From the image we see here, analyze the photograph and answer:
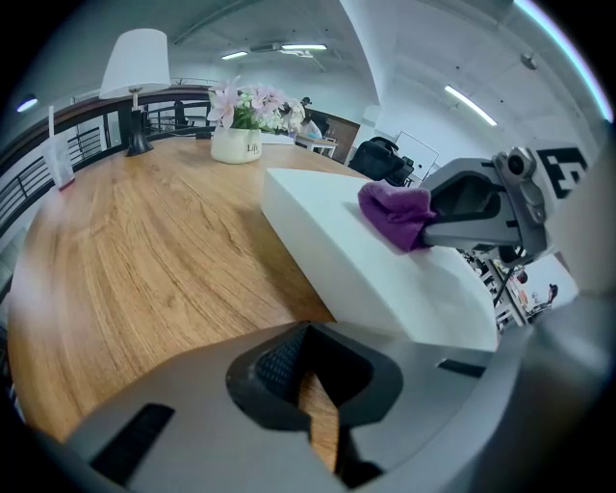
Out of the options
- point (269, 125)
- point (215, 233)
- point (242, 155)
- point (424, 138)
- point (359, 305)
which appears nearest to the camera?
point (359, 305)

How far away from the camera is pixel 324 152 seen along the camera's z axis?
1.809 m

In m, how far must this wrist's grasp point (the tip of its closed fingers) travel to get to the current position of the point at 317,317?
0.009

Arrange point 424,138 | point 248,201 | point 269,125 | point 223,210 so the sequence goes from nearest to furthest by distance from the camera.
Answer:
point 223,210 < point 248,201 < point 269,125 < point 424,138

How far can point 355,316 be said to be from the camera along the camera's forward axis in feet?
0.346

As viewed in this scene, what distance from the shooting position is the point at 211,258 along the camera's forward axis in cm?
12.2

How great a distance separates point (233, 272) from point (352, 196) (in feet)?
0.486

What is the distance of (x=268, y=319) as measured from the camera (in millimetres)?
104

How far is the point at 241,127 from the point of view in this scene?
0.239m

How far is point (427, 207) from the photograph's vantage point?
10.0 cm

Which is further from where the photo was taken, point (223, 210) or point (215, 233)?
point (223, 210)

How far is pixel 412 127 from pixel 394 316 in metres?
4.696

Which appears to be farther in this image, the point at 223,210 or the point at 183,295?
the point at 223,210

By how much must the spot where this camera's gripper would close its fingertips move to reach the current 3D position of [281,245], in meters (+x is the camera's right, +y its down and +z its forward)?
(-0.038, -0.057, 0.051)

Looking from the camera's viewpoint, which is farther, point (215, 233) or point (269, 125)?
point (269, 125)

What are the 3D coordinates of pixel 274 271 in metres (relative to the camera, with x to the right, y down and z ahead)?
(-0.032, 0.022, 0.135)

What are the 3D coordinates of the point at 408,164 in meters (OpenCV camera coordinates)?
(2.462, -2.074, 2.879)

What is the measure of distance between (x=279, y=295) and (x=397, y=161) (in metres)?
1.342

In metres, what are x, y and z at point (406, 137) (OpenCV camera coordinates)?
(2.460, -2.792, 2.711)

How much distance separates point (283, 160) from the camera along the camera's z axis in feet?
1.298

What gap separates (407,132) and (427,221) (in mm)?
4525

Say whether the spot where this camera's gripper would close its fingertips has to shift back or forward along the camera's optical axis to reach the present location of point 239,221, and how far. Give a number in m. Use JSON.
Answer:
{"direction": "forward", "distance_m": 0.056}

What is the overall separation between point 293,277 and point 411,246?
0.116 m

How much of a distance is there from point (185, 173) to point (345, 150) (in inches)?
165.30

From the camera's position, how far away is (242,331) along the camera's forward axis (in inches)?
3.59

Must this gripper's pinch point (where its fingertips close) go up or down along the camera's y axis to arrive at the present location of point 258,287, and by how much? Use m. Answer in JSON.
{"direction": "up", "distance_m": 0.019}

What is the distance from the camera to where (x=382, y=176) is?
1.138 metres
